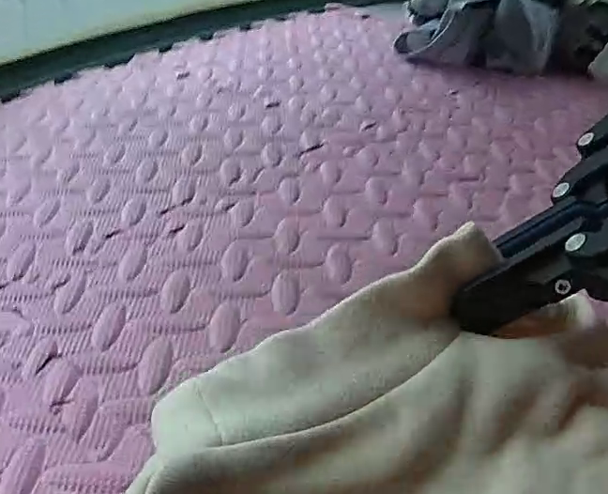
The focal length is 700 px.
| range to the surface at [543, 328] | 232 mm |
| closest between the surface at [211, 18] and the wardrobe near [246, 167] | not visible |
| cream garment pixel | [459, 454] |
